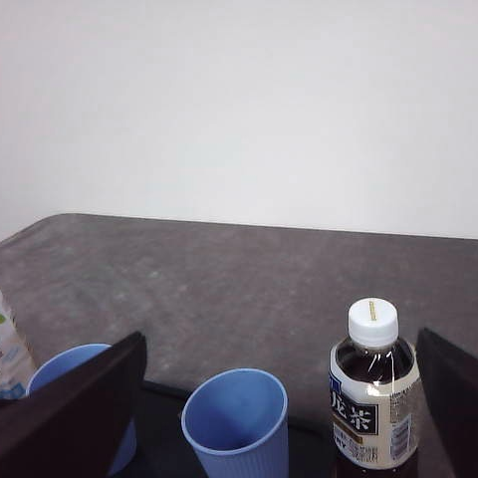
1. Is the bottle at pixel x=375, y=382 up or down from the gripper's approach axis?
Down.
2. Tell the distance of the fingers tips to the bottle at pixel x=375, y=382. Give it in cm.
17.5 cm.
